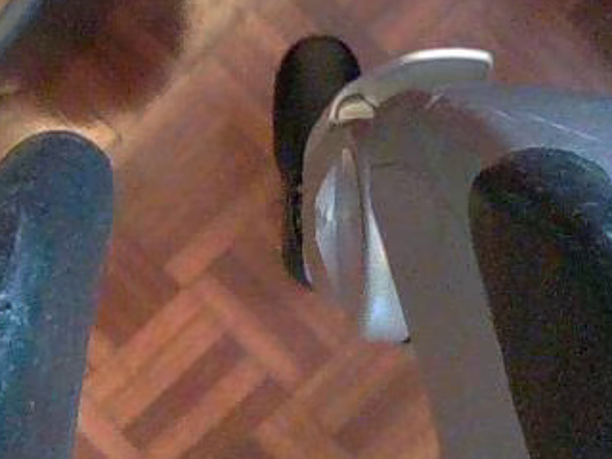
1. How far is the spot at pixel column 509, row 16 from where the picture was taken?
61.3 centimetres
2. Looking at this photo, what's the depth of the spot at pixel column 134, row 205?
61.9 centimetres
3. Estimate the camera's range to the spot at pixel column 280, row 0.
59.9 centimetres
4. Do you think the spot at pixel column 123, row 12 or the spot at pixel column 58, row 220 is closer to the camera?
the spot at pixel column 58, row 220
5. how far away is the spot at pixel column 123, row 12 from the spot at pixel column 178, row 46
5.3 centimetres
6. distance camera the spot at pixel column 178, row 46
60.0 centimetres
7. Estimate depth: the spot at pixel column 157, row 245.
62.4 centimetres
